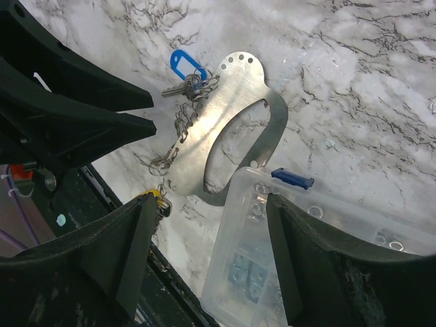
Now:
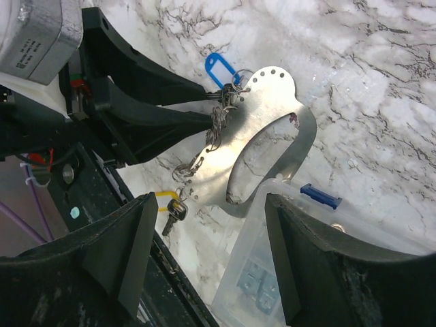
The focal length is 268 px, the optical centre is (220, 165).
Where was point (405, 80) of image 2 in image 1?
[374, 55]
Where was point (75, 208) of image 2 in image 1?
[61, 216]
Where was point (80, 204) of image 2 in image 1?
[65, 210]
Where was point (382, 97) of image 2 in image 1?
[353, 73]
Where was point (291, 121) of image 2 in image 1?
[266, 106]
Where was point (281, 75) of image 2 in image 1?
[249, 60]
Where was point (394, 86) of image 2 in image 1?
[364, 61]
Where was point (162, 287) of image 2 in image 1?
[155, 286]
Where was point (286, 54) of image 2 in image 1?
[255, 39]
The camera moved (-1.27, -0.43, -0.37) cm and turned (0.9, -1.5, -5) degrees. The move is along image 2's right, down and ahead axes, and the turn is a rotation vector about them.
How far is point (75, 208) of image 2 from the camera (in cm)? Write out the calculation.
Match in image 1: (61, 216)
Lens distortion: small
Corrected for the turn = (61, 216) rotated by (-0.9, 1.5, 5) degrees = (66, 206)
Parallax in x = 66 − 75 = -9 px, too small to triangulate
Estimated depth ≈ 40.9 cm
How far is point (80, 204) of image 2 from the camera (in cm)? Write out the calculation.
Match in image 1: (65, 210)
Lens distortion: small
Corrected for the turn = (65, 210) rotated by (-0.9, 1.5, 5) degrees = (70, 200)
Parallax in x = 70 − 80 = -10 px
Pixels from centre = 70 − 220 = -150 px
Depth = (focal length × move right − pixels from centre × move ahead) ÷ parallax = (268 × (-1.27) − (-150) × (-0.37)) ÷ (-10) = (-340.36 − 55.5) ÷ (-10) = -395.86 ÷ (-10) = 39.6 cm
